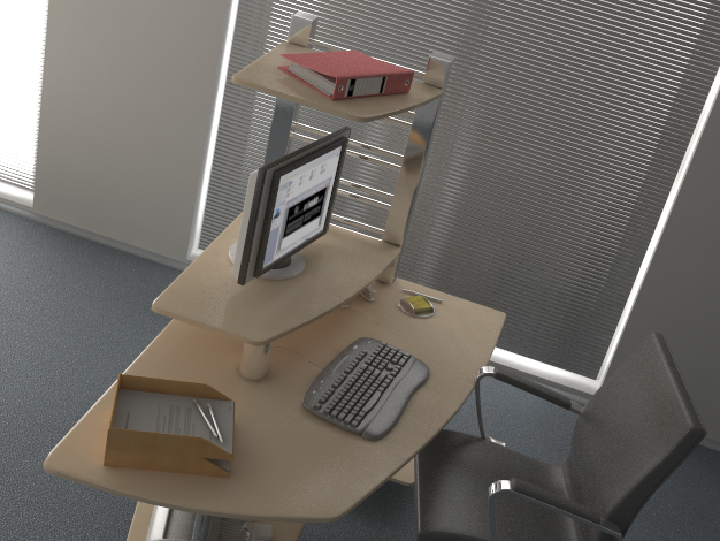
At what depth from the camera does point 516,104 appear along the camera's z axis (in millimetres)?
4165

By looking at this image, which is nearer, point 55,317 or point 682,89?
point 682,89

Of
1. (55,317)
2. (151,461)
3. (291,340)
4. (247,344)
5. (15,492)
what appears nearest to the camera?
(151,461)

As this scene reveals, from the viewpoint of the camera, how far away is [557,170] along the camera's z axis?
424 cm

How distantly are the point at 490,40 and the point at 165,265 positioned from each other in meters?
1.86

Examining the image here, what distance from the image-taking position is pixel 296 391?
116 inches

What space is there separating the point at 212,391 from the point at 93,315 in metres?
1.81

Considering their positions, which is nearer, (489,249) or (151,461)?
(151,461)

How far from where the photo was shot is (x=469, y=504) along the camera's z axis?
9.73 feet

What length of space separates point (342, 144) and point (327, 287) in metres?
0.45

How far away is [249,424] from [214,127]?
2145 mm

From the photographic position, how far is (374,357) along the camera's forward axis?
3.14m

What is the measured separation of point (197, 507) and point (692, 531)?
7.53ft

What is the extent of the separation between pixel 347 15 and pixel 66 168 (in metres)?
1.56

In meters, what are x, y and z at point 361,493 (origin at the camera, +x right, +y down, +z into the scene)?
(0.00, 0.57, 2.63)

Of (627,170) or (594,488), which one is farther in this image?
(627,170)

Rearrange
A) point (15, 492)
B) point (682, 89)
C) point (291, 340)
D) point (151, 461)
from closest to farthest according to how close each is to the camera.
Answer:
point (151, 461) < point (291, 340) < point (15, 492) < point (682, 89)

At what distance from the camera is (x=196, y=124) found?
4518 millimetres

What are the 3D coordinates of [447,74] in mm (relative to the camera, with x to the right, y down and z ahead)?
(282, -628, 3248)

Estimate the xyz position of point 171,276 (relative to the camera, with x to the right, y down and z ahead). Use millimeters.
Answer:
(-872, 29, 4761)

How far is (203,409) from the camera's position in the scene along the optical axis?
267 centimetres

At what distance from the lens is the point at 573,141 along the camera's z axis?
4168mm

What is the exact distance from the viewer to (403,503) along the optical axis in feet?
12.3
